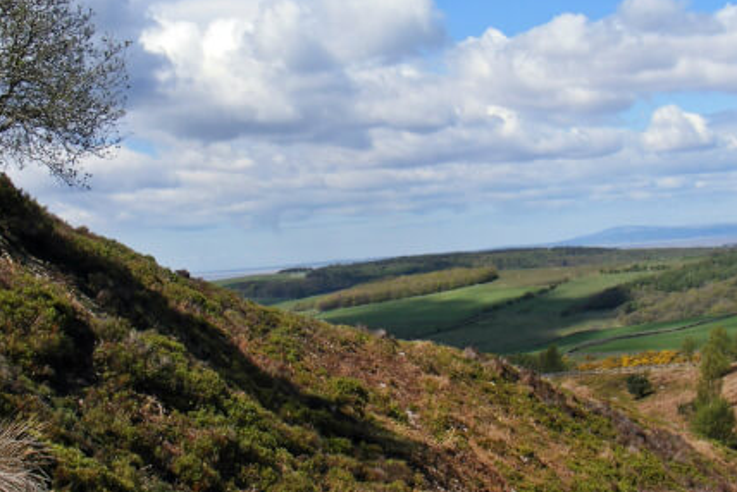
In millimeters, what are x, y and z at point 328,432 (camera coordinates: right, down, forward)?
(-1204, 5356, 18693)

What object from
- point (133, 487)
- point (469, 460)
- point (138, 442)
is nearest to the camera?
point (133, 487)

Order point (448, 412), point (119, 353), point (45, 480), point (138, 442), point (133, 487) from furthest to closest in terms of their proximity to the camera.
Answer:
point (448, 412)
point (119, 353)
point (138, 442)
point (133, 487)
point (45, 480)

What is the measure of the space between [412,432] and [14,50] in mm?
17118

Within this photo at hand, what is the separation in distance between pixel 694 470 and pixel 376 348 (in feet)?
44.6

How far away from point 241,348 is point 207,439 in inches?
407

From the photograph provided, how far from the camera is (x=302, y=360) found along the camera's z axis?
25.0m

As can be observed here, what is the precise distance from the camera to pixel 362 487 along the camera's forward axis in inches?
588

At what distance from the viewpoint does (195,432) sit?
1387cm

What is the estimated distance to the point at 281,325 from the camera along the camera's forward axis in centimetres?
2862

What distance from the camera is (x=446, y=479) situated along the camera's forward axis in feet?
60.4

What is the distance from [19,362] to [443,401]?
16.2 metres

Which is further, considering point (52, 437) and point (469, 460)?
point (469, 460)

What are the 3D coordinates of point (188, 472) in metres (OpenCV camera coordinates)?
(-3.45, 4.30, 12.24)

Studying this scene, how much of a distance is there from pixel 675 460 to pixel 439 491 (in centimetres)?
1487

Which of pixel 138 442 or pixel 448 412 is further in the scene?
pixel 448 412

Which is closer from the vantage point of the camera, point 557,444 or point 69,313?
point 69,313

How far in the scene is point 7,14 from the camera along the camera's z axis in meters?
17.9

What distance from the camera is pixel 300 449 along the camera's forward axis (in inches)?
634

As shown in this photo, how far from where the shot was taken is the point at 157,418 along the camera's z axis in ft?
45.2

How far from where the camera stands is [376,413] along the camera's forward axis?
22464 mm

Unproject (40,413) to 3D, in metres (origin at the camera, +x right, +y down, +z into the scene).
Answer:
(-5.84, 2.98, 11.19)

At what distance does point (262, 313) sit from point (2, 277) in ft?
48.2
